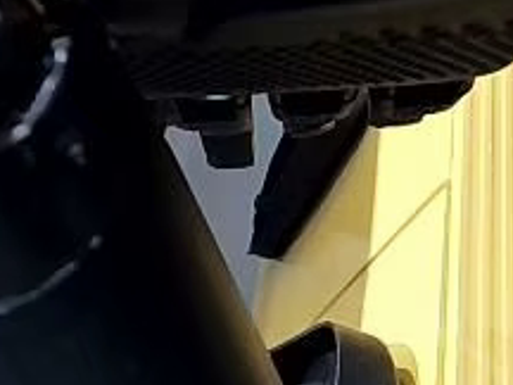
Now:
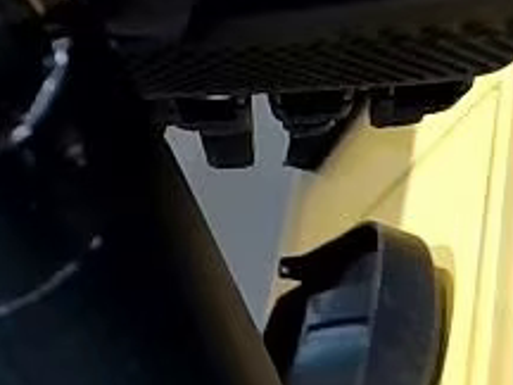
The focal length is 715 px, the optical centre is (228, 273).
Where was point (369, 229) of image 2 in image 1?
[326, 330]
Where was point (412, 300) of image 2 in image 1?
out of view
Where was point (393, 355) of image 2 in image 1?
out of view
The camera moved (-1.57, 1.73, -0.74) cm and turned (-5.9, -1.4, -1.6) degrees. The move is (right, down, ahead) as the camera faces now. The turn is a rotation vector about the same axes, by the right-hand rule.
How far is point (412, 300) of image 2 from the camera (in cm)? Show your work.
Match in image 1: out of view, so can't triangulate
Depth by eye ≈ 38.5 cm
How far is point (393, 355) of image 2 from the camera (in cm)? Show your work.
Match in image 1: out of view, so can't triangulate
Depth by eye ≈ 37.6 cm
